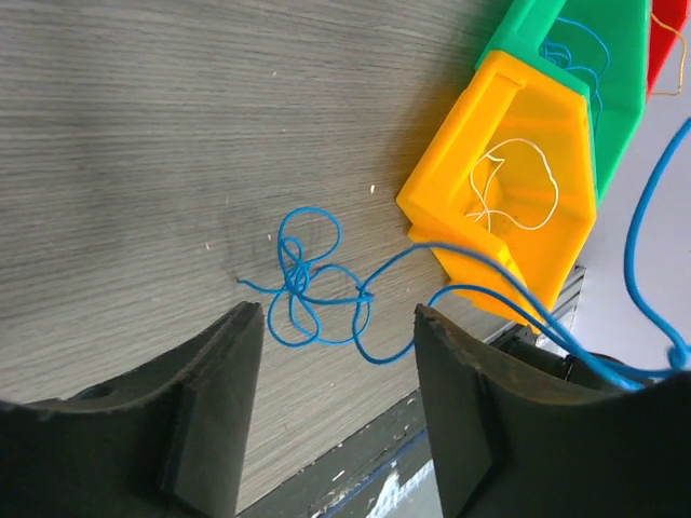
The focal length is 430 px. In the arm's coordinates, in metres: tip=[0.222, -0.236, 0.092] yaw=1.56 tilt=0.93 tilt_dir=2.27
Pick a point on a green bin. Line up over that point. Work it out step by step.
Green bin: pixel (518, 30)
Going straight down, the gripper lands at: (219, 262)
Error right in the picture ≈ 0.202 m
Error up in the picture ≈ 0.120 m
Picture right, in the arm's axes = (cos(yaw), sin(yaw)) = (cos(1.56), sin(1.56)) = (0.011, 1.000)
Picture up, in the arm's axes = (-sin(yaw), cos(yaw)) = (-1.000, 0.011)
Move = error right × picture right + error up × picture up = 0.202 × (0.011, 1.000) + 0.120 × (-1.000, 0.011) = (-0.118, 0.203) m
Target = tip + move = (0.222, -0.236) + (-0.118, 0.203) = (0.104, -0.033) m
Length of the move = √((-0.118)² + 0.203²) = 0.235 m
Lined up before the move (within 0.02 m)? 0.235 ≥ 0.02, so no
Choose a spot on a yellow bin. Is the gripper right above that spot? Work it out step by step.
Yellow bin: pixel (454, 229)
Going straight down, the gripper lands at: (219, 262)
Error right in the picture ≈ 0.118 m
Error up in the picture ≈ 0.004 m
Picture right, in the arm's axes = (cos(yaw), sin(yaw)) = (cos(1.56), sin(1.56)) = (0.011, 1.000)
Picture up, in the arm's axes = (-sin(yaw), cos(yaw)) = (-1.000, 0.011)
Move = error right × picture right + error up × picture up = 0.118 × (0.011, 1.000) + 0.004 × (-1.000, 0.011) = (-0.003, 0.118) m
Target = tip + move = (0.222, -0.236) + (-0.003, 0.118) = (0.219, -0.118) m
Length of the move = √((-0.003)² + 0.118²) = 0.118 m
Lined up (within 0.02 m)? 0.118 ≥ 0.02, so no
